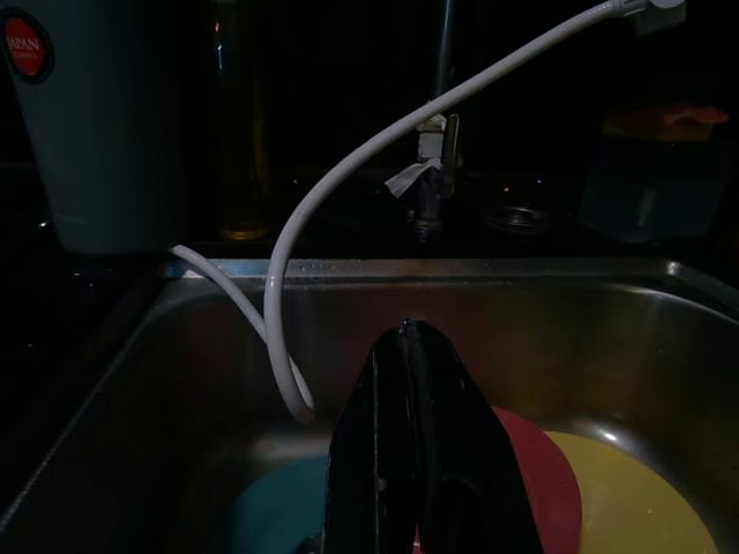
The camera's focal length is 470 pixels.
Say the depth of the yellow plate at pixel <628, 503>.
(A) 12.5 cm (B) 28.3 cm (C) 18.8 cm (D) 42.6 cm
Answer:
D
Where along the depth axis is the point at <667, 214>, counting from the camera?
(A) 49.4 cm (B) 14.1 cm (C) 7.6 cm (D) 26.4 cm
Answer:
A
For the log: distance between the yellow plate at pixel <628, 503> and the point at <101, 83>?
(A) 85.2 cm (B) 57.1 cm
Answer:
B
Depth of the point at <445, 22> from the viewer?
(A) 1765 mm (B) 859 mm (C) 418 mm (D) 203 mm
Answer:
C
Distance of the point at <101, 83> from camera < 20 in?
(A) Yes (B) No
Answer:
A
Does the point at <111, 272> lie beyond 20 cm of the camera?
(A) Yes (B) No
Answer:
A
